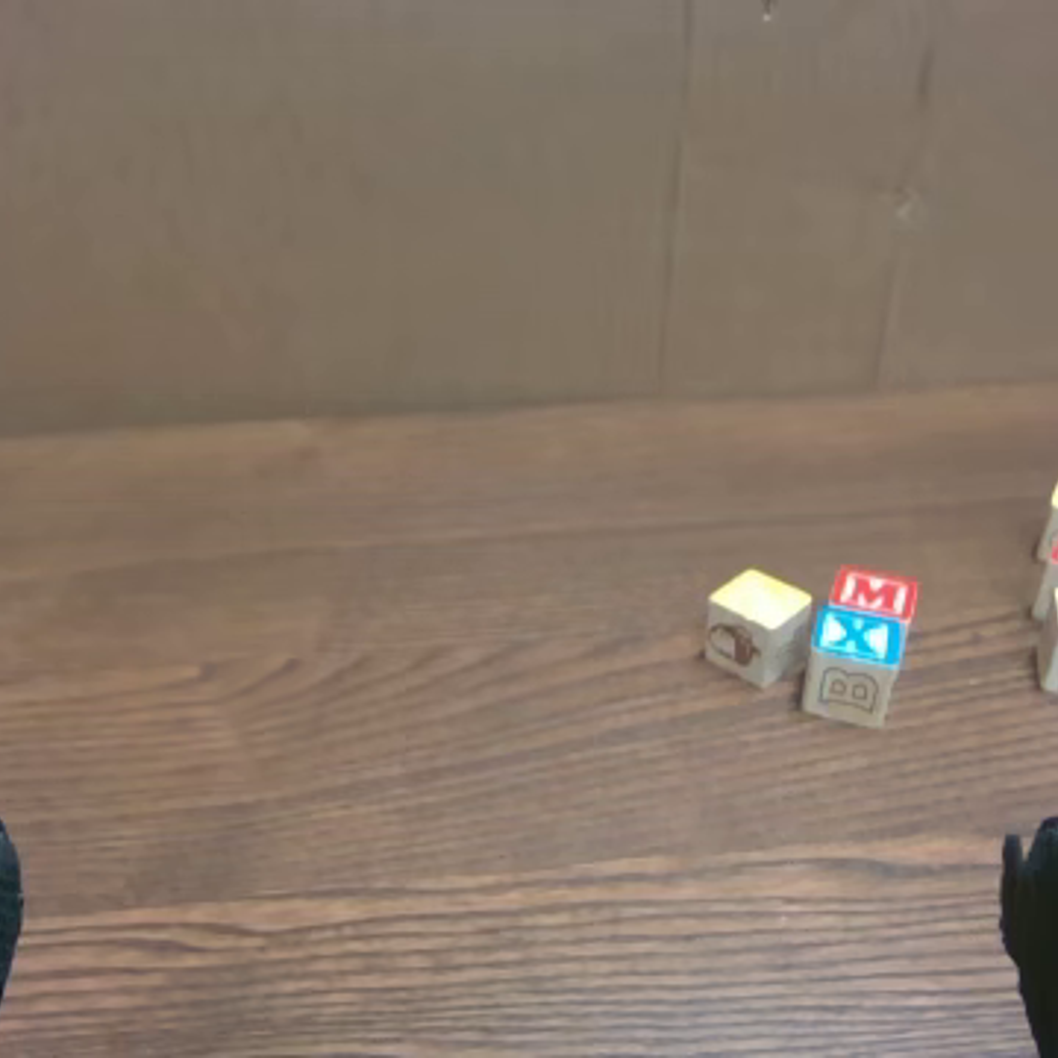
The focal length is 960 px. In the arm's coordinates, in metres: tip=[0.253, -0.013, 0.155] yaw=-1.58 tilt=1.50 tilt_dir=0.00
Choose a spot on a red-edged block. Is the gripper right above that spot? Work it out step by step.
Red-edged block: at (874, 592)
Going straight down, the gripper lands: below the picture
Gap right in the picture ≈ 0.144 m
Gap up in the picture ≈ 0.247 m
Picture right, in the arm's axes = (cos(yaw), sin(yaw)) = (cos(-1.58), sin(-1.58)) = (-0.009, -1.000)
Picture up, in the arm's axes = (-sin(yaw), cos(yaw)) = (1.000, -0.009)
Move = gap right × picture right + gap up × picture up = 0.144 × (-0.009, -1.000) + 0.247 × (1.000, -0.009) = (0.246, -0.146) m
Goal = tip + move = (0.253, -0.013) + (0.246, -0.146) = (0.499, -0.159) m
Length of the move = √(0.246² + (-0.146)²) = 0.286 m
Lined up (within 0.02 m)? 0.286 ≥ 0.02, so no
